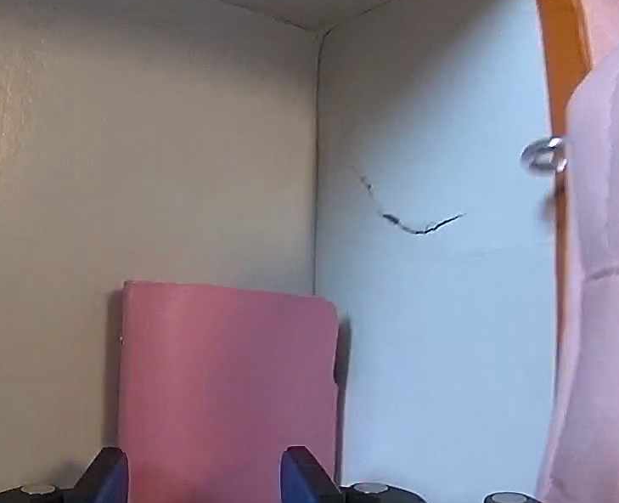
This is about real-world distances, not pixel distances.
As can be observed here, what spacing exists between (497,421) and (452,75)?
0.111 metres

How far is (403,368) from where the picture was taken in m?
0.208

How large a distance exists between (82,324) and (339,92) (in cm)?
13.5

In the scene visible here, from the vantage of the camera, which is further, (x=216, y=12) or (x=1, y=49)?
(x=216, y=12)

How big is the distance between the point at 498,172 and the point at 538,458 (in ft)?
0.278

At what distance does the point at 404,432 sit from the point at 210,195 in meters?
0.101

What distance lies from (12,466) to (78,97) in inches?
4.36

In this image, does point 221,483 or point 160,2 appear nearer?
point 221,483

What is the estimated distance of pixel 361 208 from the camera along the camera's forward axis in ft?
0.760

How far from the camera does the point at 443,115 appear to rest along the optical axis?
8.11 inches

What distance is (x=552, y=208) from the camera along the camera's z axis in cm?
17.3

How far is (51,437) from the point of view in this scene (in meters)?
0.162

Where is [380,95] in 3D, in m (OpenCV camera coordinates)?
(0.027, -0.057, 0.229)

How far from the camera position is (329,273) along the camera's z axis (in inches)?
9.24

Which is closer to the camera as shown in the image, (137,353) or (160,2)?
(137,353)

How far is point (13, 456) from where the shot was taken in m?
0.154

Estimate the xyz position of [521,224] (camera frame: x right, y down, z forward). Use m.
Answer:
(0.063, -0.009, 0.181)

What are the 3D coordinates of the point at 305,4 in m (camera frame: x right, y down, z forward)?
(0.001, -0.091, 0.222)

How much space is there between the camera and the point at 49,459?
0.161 metres

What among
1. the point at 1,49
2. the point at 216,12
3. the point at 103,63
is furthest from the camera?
the point at 216,12

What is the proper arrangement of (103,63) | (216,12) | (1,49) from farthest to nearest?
1. (216,12)
2. (103,63)
3. (1,49)

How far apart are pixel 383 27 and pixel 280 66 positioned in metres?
0.042

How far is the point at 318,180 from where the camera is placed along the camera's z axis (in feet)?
0.780
